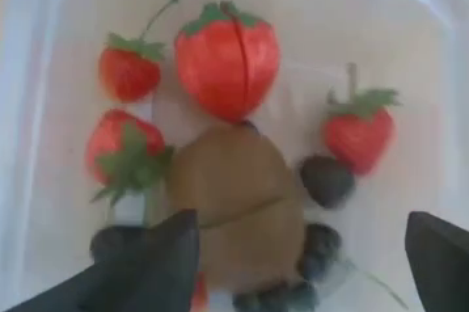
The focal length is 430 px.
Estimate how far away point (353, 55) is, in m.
0.225
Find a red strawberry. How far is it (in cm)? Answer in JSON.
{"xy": [126, 154], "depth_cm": 18.3}
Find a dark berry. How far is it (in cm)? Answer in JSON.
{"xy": [328, 177], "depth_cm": 20.3}
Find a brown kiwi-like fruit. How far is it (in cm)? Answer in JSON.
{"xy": [231, 180], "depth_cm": 16.8}
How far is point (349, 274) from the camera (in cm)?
21.1
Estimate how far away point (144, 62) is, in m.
0.195
